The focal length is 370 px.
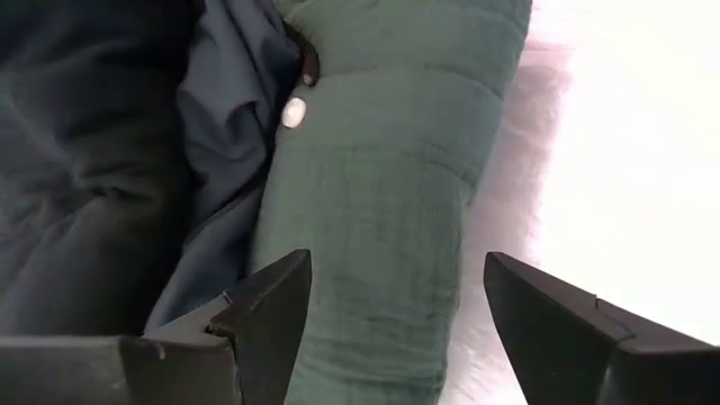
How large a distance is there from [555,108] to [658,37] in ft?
0.172

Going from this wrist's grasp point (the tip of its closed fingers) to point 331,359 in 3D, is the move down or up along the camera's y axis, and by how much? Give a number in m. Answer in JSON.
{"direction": "down", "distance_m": 0.035}

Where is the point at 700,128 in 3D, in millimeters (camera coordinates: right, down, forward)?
(151, -34, 160)

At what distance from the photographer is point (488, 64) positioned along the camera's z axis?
136 millimetres

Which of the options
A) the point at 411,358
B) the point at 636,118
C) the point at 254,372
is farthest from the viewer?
the point at 636,118

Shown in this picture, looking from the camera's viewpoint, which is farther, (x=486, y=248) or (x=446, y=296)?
(x=486, y=248)

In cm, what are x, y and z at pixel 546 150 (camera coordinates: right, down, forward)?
(10.1, -2.9, 19.6)

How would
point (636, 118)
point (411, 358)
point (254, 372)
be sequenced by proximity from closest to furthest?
point (254, 372)
point (411, 358)
point (636, 118)

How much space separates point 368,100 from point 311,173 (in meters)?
0.036

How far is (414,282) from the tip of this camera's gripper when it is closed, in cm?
2.1

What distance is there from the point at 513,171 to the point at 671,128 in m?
0.071

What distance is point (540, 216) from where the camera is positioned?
0.635ft

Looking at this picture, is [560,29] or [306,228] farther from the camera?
[560,29]

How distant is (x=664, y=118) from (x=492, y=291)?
0.141m

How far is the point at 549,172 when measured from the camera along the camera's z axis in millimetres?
194

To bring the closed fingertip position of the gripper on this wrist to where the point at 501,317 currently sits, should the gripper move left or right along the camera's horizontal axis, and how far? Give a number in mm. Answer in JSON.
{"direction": "right", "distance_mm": 26}

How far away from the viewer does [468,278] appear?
211 millimetres

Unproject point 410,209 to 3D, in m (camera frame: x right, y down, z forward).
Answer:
(0.017, 0.002, 0.128)

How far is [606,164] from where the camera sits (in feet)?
0.586

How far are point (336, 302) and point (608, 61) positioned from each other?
7.14 inches

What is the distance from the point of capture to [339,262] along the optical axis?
13.1 centimetres

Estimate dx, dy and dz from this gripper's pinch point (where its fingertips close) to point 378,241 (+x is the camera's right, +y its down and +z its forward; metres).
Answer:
(-0.004, -0.005, 0.019)

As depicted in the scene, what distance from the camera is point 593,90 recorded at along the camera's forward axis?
0.186 metres

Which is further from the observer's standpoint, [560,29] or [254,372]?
[560,29]

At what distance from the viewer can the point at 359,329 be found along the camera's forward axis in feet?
0.412

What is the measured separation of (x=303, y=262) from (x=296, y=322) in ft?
0.050

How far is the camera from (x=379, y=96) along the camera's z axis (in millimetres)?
137
